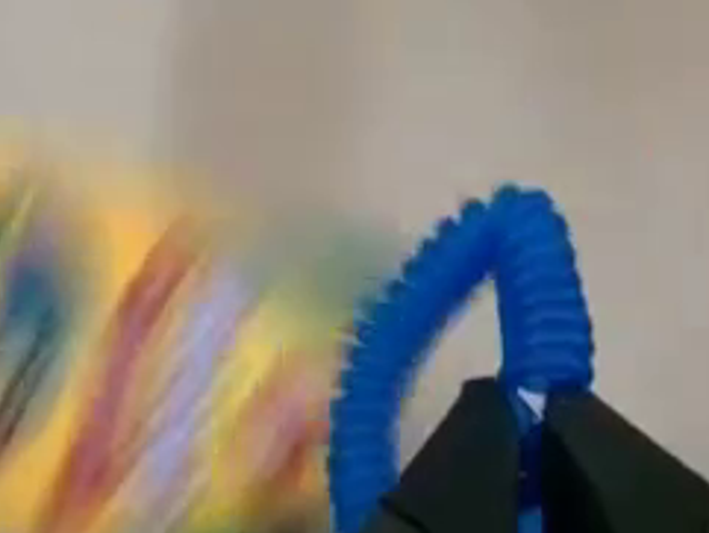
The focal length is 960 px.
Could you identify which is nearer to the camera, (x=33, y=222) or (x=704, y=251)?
(x=33, y=222)

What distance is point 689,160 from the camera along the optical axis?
23.8 cm

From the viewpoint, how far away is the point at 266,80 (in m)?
0.229

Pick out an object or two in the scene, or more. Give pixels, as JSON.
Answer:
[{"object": "blue coiled band", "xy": [445, 340]}]

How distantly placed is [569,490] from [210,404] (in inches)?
4.71

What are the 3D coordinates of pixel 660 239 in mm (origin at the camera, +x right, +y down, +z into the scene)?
(76, -7, 231)

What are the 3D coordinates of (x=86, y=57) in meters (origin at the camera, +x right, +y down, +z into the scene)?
(-0.061, -0.048, 0.225)

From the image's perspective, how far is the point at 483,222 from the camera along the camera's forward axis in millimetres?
123

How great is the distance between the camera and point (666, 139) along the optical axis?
0.239 metres

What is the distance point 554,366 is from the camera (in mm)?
106

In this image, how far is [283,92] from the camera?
229 mm

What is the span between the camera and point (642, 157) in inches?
9.32

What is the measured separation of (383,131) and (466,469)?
0.518 ft

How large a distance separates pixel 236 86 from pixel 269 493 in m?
0.095

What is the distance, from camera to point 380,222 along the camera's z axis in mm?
223

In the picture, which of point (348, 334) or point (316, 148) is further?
point (316, 148)

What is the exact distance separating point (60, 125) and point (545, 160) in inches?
4.45

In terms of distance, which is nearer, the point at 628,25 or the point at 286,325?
the point at 286,325
